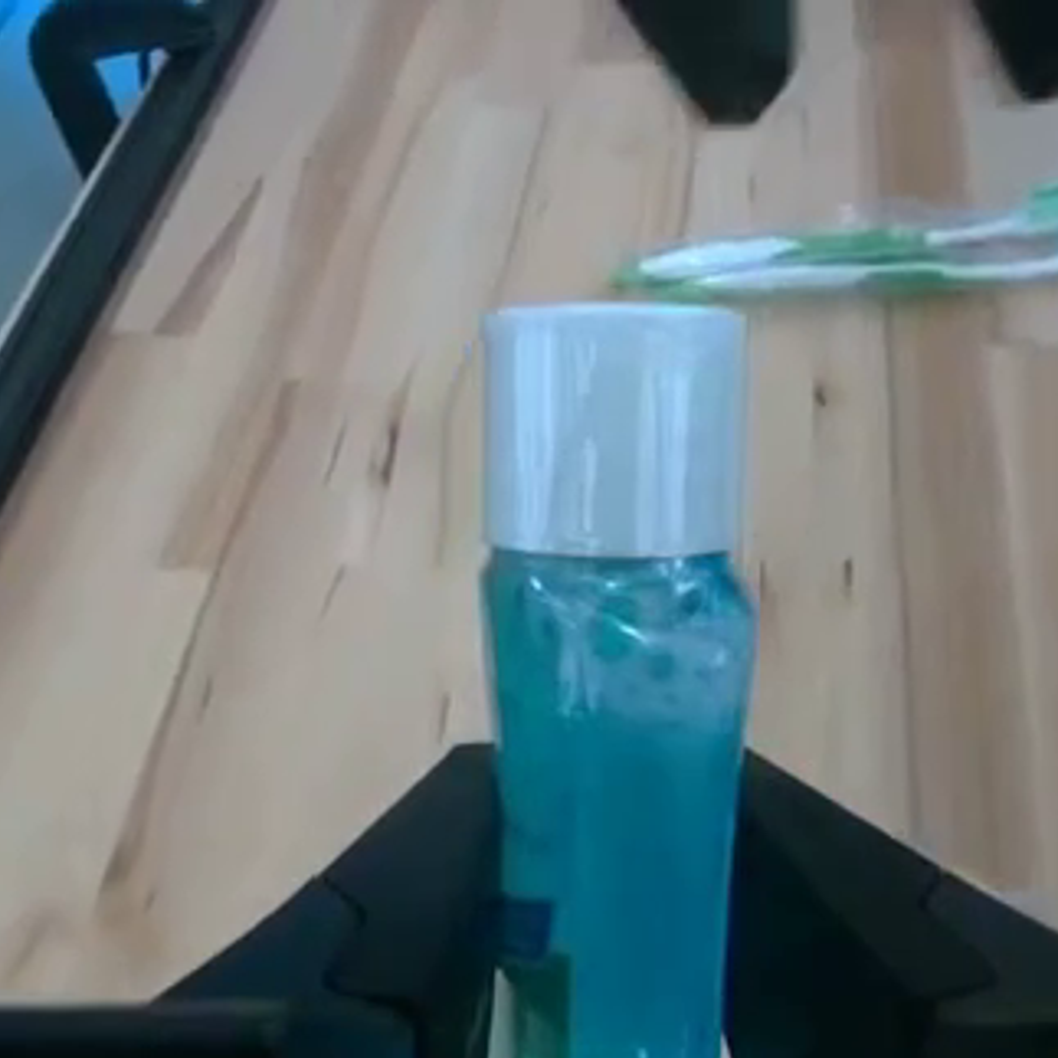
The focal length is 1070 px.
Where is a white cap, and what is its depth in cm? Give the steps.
Pixel: (610, 375)
Edges: (486, 430), (741, 430)
Apparent span = 741 − 486 = 255 px
Physical span ≈ 2.1 cm
Distance = focal length × physical span ÷ apparent span = 1070 × 2.1 ÷ 255 = 8.8 cm
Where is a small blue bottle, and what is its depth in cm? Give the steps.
Pixel: (617, 610)
Edges: (499, 741), (741, 741)
Apparent span = 741 − 499 = 242 px
Physical span ≈ 2.0 cm
Distance = focal length × physical span ÷ apparent span = 1070 × 2.0 ÷ 242 = 8.8 cm
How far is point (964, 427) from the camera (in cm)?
36.5
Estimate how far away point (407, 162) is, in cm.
49.2
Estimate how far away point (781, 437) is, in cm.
37.3
